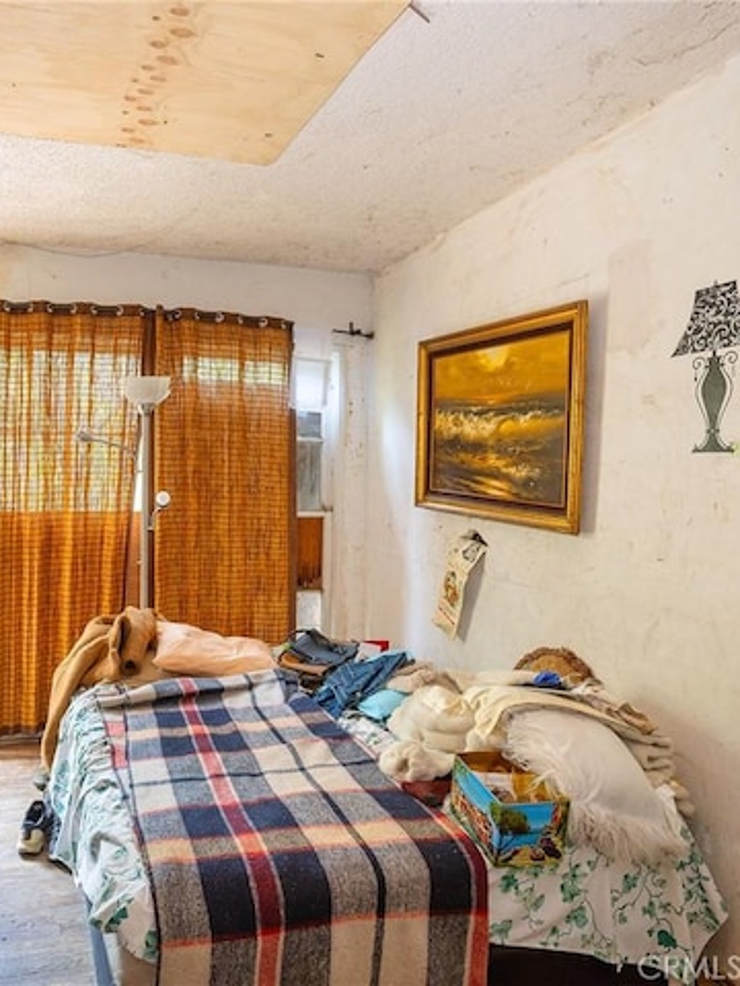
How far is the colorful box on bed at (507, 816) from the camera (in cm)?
172.7
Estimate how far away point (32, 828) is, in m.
2.82
